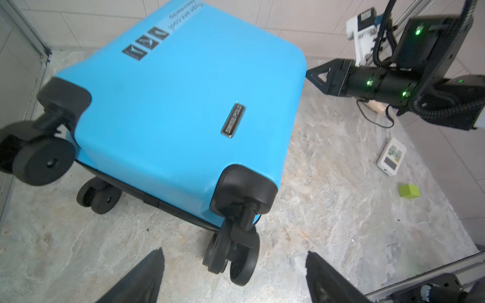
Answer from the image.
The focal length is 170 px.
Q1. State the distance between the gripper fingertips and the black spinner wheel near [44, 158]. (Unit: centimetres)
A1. 23.0 centimetres

